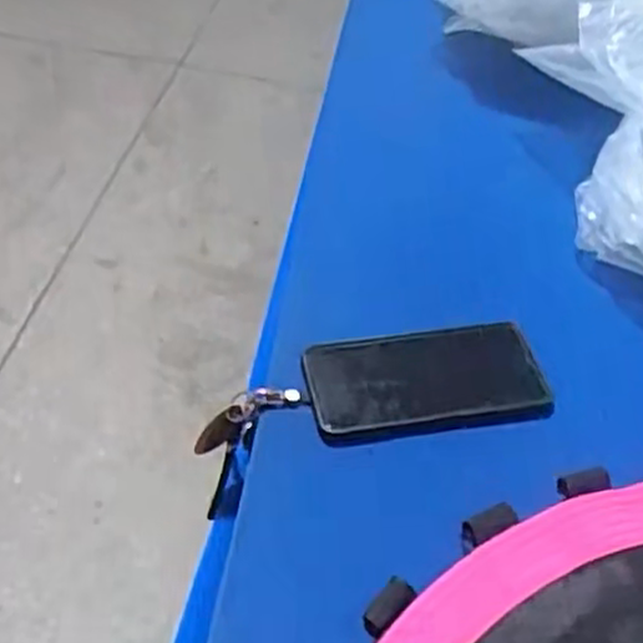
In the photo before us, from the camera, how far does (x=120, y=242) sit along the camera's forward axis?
1.677 meters

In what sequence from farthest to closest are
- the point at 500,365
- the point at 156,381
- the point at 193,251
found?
1. the point at 193,251
2. the point at 156,381
3. the point at 500,365

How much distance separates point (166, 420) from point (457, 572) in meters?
1.031

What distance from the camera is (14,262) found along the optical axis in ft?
5.432

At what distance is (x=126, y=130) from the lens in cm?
207.3

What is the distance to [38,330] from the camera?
5.072ft

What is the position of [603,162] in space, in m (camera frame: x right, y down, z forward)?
(0.241, -0.136, 0.705)

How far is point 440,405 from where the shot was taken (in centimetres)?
55.8

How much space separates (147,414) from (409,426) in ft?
3.244

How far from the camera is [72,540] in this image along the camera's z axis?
1296mm

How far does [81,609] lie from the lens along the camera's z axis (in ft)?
3.960

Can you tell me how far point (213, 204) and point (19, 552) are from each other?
86.3cm

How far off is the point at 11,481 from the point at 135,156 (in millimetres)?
896

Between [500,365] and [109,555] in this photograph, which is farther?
[109,555]

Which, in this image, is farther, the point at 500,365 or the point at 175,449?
the point at 175,449

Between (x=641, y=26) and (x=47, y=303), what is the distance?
47.85 inches

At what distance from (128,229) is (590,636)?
1387mm

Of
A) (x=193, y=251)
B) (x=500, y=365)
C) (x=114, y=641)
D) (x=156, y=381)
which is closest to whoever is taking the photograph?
(x=500, y=365)

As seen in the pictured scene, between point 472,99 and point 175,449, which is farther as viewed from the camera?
point 175,449

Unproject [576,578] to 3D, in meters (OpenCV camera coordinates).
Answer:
(0.149, 0.151, 0.494)

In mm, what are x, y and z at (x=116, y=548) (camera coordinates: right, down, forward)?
(-313, 346, 1278)

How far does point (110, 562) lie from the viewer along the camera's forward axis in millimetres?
1261

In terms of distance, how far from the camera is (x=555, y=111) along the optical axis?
77.5cm
